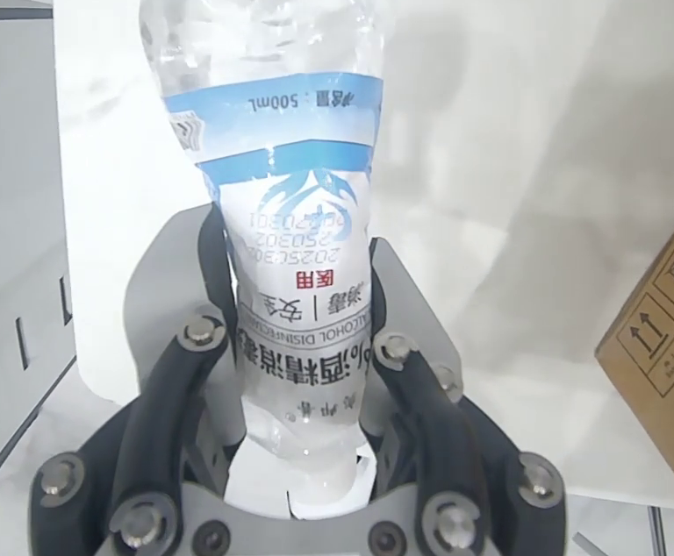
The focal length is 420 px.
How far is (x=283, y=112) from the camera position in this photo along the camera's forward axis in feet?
0.28

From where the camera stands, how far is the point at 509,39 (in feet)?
0.60

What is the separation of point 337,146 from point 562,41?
157 millimetres

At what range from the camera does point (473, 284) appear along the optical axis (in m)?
0.25

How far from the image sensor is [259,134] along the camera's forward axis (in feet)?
0.28

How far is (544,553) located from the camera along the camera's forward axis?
67 millimetres

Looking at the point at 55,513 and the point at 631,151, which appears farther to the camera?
the point at 631,151

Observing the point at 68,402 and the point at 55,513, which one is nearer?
the point at 55,513

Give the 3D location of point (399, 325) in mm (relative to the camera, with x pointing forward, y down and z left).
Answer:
(103, 11, -15)

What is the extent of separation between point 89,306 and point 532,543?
27.3 centimetres

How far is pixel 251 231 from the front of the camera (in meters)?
0.10

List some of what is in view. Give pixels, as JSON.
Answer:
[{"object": "clear bottle", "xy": [270, 141]}]

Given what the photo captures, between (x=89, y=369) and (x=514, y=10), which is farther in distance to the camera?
(x=89, y=369)

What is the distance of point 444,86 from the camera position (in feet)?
0.63

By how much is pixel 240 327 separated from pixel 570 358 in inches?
9.59

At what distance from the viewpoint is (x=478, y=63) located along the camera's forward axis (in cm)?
18.7

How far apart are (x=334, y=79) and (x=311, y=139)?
13 millimetres

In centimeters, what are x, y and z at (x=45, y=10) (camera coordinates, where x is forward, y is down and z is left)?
(59.0, -42.5, 46.3)
